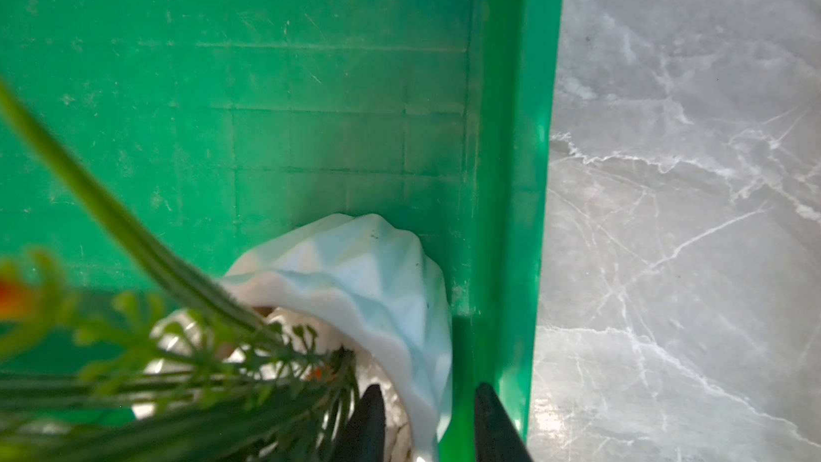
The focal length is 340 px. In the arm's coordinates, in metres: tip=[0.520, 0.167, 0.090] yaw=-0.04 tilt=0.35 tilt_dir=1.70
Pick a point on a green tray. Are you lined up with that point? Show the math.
Green tray: pixel (277, 72)
Where the gripper would land: (432, 404)
Gap right in the image: about -0.077 m
Gap up in the image: about 0.102 m
Image right, in the arm's axes = (cos(yaw), sin(yaw)) = (cos(-0.04), sin(-0.04)) = (0.999, -0.040)
Image up, in the arm's axes = (-sin(yaw), cos(yaw)) = (0.040, 0.999)
Move = gap right * image right + gap up * image up = -0.077 * (0.999, -0.040) + 0.102 * (0.040, 0.999) = (-0.073, 0.105) m
Goal = tip + move = (0.520, 0.167) + (-0.073, 0.105) = (0.447, 0.272) m
Length of the move = sqrt((-0.073)^2 + 0.105^2) = 0.128 m
Lined up (within 0.02 m)? 0.128 >= 0.02, so no
